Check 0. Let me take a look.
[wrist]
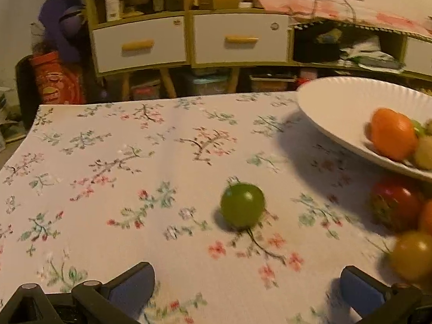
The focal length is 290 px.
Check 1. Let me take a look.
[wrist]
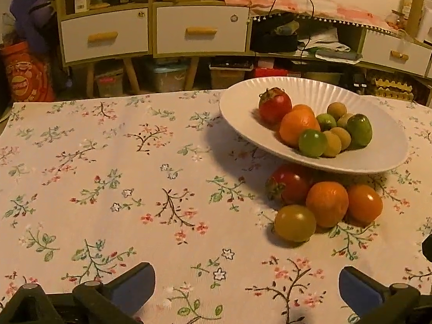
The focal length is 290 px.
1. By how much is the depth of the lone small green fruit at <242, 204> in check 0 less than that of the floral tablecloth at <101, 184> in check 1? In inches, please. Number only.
2.8
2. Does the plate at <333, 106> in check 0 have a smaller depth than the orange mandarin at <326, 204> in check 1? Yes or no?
no
